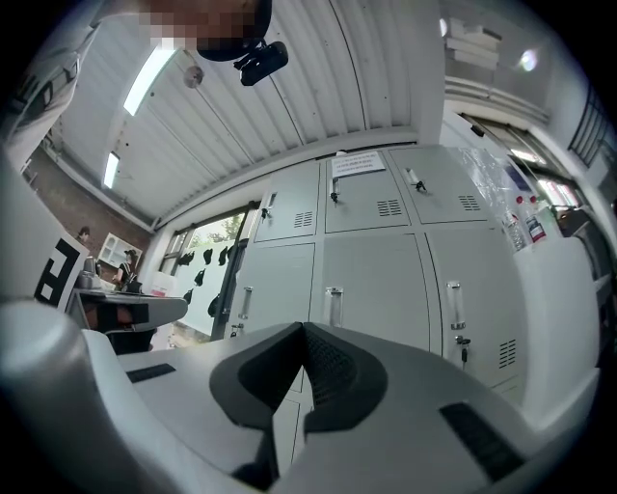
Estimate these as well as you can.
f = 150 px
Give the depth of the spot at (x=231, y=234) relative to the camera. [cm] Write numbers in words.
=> One hundred ninety-four centimetres
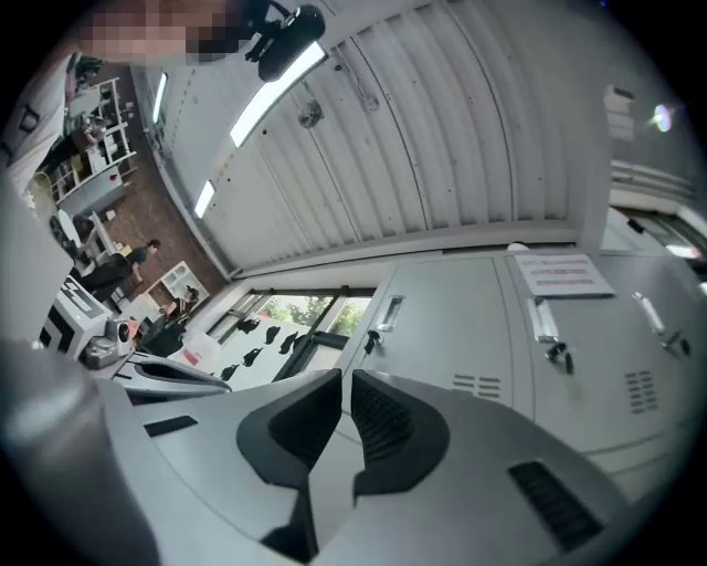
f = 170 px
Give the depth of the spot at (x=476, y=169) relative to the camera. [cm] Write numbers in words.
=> Eighty-seven centimetres
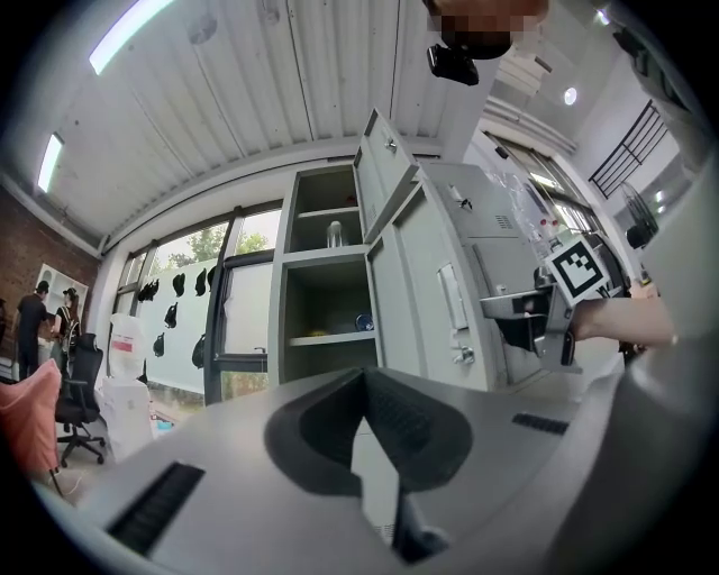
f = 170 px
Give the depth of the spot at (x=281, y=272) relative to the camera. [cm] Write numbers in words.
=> Forty-five centimetres
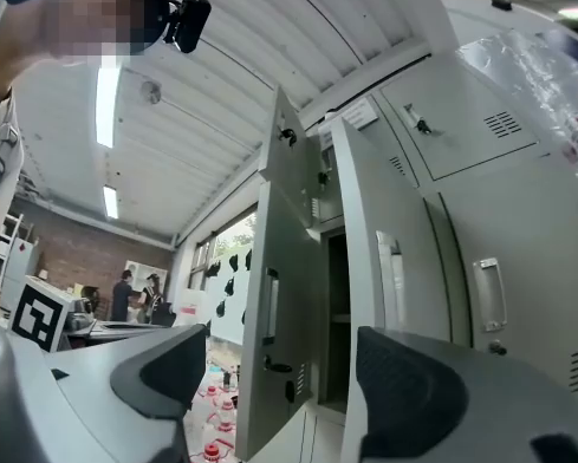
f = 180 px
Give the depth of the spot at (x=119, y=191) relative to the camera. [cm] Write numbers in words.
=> Two hundred forty-seven centimetres
